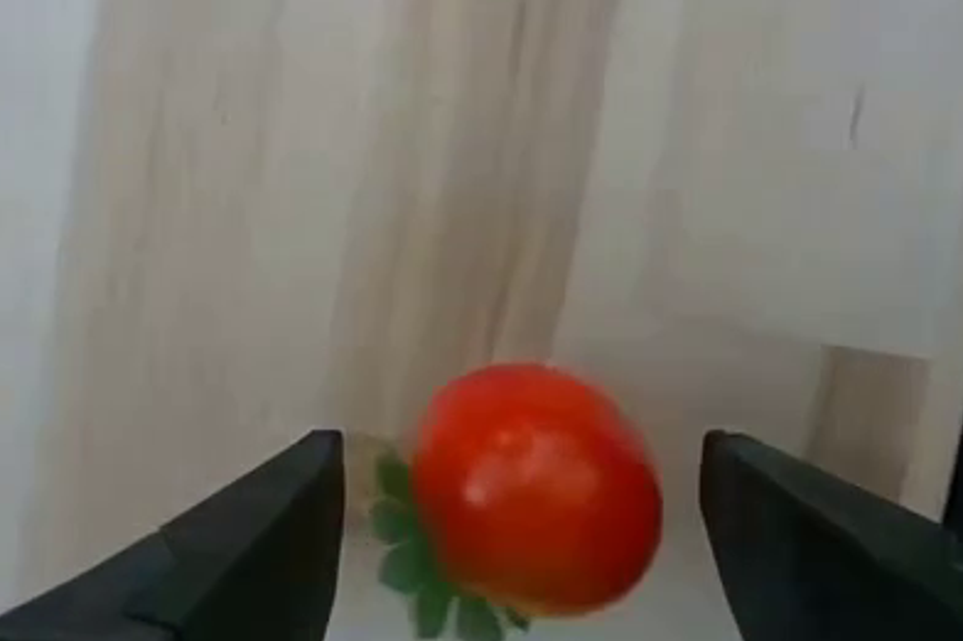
<question>gripper aperture needed for the red tomato? A rough figure will do.</question>
<answer>approx. 28 mm</answer>
